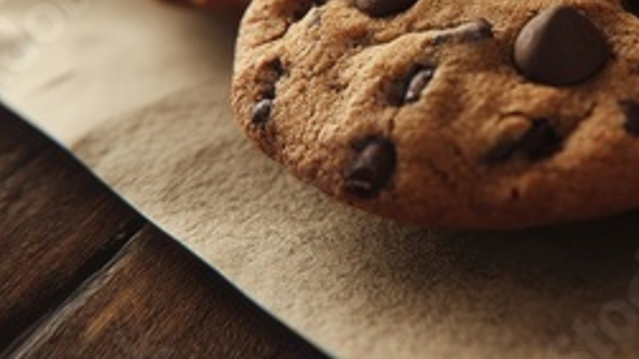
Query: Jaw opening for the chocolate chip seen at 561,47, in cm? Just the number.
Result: 1.2
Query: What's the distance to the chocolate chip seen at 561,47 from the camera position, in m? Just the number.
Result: 0.243
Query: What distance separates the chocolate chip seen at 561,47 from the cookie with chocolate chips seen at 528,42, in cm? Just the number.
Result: 0.5
